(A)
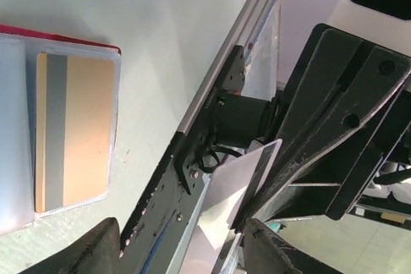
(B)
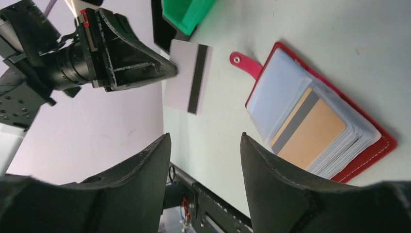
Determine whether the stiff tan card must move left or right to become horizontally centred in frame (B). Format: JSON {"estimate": "left"}
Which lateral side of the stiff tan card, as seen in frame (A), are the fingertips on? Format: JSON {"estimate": "right"}
